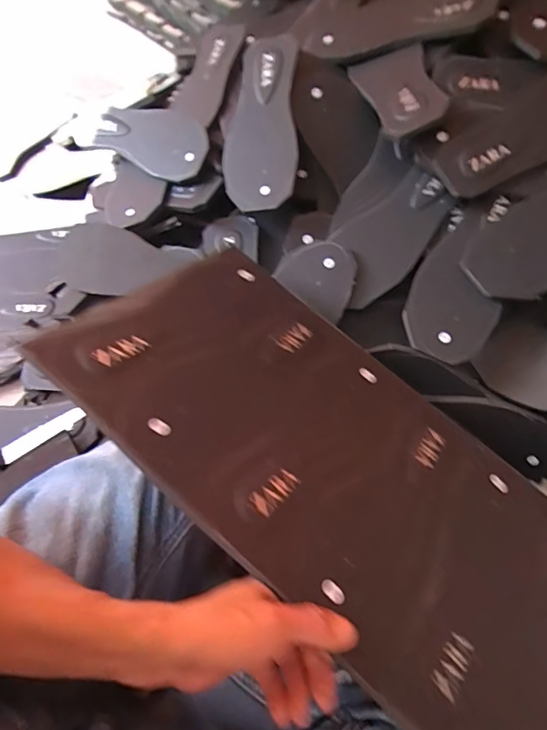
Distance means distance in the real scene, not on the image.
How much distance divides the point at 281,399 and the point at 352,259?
23.4cm

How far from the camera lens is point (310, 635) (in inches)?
11.18

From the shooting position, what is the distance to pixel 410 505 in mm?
386

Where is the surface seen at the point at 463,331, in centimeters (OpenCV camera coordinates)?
(21.8, -3.9, 51.0)

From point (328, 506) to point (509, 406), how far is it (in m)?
0.30

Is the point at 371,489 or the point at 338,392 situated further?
the point at 338,392

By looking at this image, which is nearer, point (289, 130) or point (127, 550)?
point (127, 550)

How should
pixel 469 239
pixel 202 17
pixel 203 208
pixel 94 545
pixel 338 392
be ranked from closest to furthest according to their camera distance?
pixel 94 545, pixel 338 392, pixel 469 239, pixel 203 208, pixel 202 17

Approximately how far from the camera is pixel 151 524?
37.7 centimetres

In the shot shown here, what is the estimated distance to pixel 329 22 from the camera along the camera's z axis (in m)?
0.66

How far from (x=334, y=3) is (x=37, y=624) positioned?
843mm

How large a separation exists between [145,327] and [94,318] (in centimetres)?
4.8

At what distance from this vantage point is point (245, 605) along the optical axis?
0.940ft

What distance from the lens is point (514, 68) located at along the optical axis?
1.803 ft

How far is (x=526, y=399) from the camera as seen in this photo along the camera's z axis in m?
0.52

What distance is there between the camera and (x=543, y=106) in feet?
1.59

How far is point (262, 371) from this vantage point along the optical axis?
0.42m

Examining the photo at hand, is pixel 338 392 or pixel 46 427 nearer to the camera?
pixel 338 392

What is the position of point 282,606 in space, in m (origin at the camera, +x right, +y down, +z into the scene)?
(0.006, 0.157, 0.288)

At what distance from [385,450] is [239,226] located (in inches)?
15.44

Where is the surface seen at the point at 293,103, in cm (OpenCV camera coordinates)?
(2.6, -34.9, 59.2)

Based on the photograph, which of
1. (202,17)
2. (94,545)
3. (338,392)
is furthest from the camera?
(202,17)

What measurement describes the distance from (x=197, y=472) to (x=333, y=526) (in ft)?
0.37
